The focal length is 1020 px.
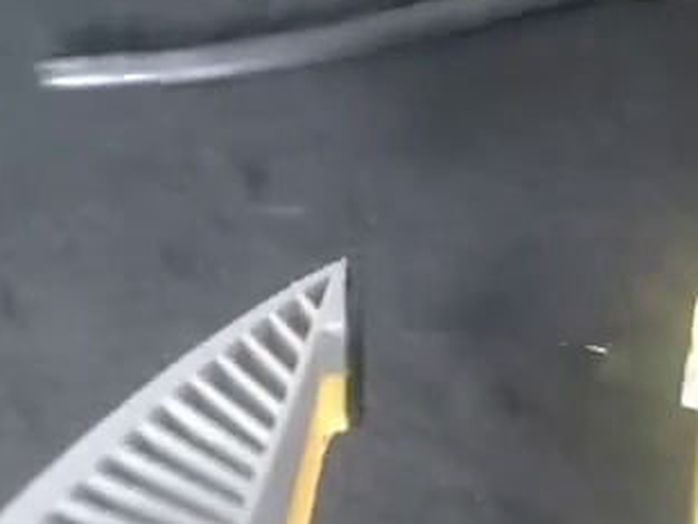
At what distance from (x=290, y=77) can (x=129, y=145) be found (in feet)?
0.081

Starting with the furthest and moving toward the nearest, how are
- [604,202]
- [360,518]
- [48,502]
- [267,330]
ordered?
1. [360,518]
2. [604,202]
3. [267,330]
4. [48,502]

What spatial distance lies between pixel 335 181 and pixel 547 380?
0.044m

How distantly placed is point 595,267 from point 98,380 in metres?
0.075

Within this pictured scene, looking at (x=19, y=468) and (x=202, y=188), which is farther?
(x=19, y=468)

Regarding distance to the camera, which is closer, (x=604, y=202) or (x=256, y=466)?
(x=256, y=466)

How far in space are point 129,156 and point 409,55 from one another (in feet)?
0.137

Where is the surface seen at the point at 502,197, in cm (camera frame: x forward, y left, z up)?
(14.3, -2.1, 0.9)

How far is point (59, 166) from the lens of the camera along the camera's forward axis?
148 mm

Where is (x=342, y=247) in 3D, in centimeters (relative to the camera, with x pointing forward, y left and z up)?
(14.8, 0.1, 0.2)

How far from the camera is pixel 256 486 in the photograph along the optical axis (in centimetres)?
9.3

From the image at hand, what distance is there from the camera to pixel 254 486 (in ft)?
0.305

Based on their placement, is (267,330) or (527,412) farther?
(527,412)

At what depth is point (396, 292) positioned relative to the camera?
0.493 feet

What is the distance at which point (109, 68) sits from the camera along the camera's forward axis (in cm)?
14.0

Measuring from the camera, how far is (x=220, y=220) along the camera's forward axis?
0.149m

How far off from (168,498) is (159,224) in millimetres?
64

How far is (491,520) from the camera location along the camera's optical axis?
16.3cm

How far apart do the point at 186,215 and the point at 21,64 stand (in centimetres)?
3.0

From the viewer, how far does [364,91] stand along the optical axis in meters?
0.139

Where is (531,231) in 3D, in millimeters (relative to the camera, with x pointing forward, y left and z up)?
(145, -26, 4)

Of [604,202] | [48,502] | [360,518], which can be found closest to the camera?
[48,502]

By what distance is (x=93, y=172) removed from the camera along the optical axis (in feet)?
0.485
